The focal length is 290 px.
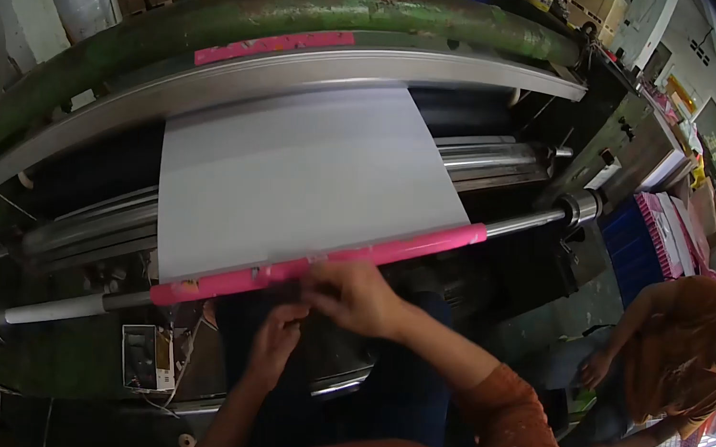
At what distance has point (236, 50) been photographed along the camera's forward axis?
2.218 ft

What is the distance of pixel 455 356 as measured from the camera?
28.5 cm

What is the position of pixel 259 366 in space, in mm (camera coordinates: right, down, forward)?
(-121, 179, 320)

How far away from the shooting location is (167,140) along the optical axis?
40.8 centimetres

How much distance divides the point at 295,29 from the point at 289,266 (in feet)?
0.954

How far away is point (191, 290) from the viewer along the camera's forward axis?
1.009 ft

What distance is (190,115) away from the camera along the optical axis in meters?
0.441

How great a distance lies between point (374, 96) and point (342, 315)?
41.5 centimetres

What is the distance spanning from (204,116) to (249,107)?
83 mm

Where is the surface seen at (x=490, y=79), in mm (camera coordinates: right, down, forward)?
(225, -241, 410)

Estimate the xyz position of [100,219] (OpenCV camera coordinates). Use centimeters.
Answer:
(-42.6, -1.4, 34.9)

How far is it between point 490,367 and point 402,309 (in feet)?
0.443

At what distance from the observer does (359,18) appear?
11.78 inches

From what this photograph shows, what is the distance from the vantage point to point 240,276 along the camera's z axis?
325 millimetres

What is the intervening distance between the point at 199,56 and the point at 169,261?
0.639 meters

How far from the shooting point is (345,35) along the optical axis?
759mm

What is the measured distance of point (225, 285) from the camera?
0.317 m
